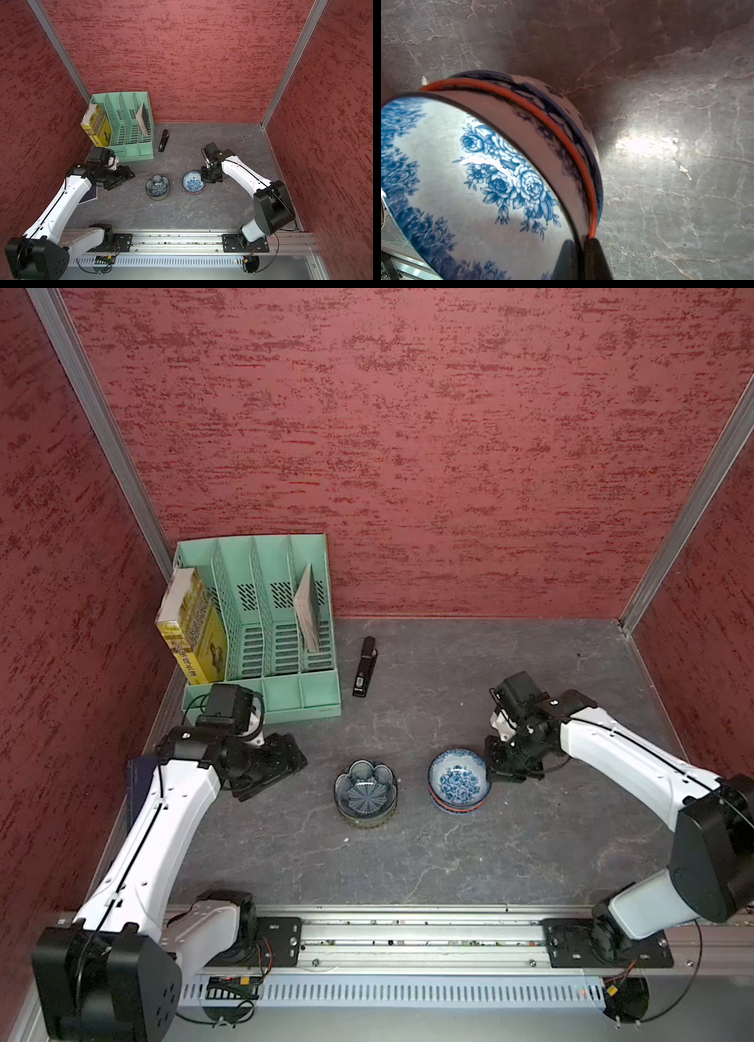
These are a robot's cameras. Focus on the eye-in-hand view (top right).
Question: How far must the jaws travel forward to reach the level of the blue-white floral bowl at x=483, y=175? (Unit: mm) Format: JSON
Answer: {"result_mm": 61}

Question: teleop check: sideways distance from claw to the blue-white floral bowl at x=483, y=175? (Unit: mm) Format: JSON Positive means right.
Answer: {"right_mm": -64}

